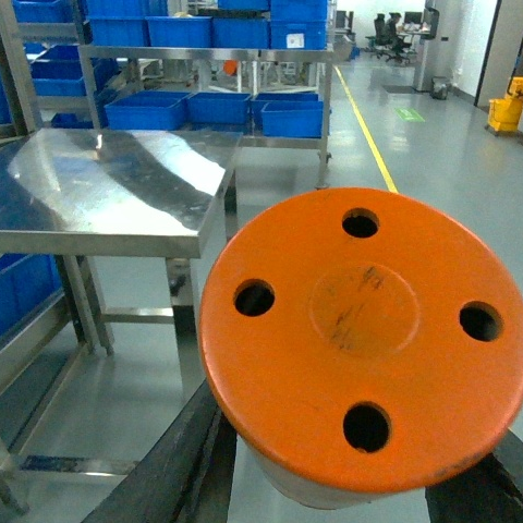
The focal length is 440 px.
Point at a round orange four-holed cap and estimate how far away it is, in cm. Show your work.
Position in the image: (366, 337)
Edge pixels: (223, 253), (505, 430)
Size in pixels = sqrt((505 - 223)**2 + (430 - 253)**2) = 333 px
True size ~ 4.9 cm
Distance from the camera = focal length * true size / size in pixels = 440 * 4.9 / 333 = 6.5 cm
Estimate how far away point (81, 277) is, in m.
1.35
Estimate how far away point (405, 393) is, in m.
0.06
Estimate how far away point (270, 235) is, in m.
0.07
